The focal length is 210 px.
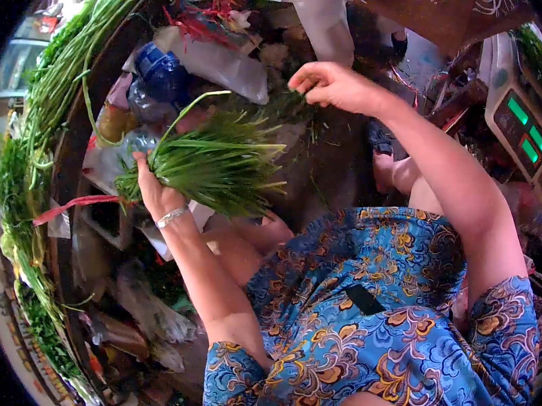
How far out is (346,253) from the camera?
45.2 centimetres

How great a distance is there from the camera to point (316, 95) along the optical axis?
0.26 meters

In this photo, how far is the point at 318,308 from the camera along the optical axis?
1.127ft

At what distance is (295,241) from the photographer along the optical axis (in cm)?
46.5

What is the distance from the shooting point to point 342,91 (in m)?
0.23

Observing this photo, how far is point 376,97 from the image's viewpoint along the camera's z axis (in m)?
0.21

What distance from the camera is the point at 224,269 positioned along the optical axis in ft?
1.19
